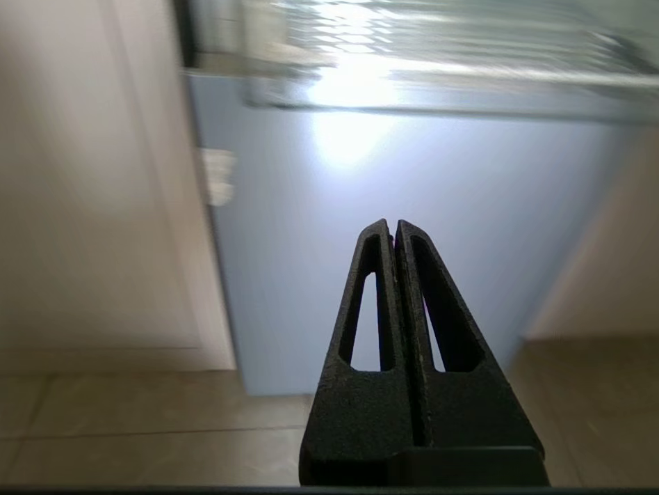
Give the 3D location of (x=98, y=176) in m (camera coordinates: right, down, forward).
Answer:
(-0.353, -0.109, 0.710)

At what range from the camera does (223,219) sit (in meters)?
0.68

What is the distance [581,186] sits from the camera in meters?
0.68

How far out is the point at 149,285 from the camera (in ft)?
2.91

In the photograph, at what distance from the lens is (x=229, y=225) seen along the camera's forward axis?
0.69 m

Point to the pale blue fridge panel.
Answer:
(395, 227)

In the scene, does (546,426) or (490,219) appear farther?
(546,426)

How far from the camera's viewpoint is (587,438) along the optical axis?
1020mm

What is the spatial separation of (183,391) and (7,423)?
362mm

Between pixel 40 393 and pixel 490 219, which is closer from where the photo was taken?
pixel 490 219

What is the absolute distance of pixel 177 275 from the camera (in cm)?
87.5

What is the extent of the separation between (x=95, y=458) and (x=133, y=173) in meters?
0.64

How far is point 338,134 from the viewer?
0.59 meters

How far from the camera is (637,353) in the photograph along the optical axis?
3.869 ft

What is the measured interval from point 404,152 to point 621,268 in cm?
66.6

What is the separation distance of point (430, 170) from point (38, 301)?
77.9cm

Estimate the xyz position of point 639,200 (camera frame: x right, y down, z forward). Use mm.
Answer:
(587, -89, 822)
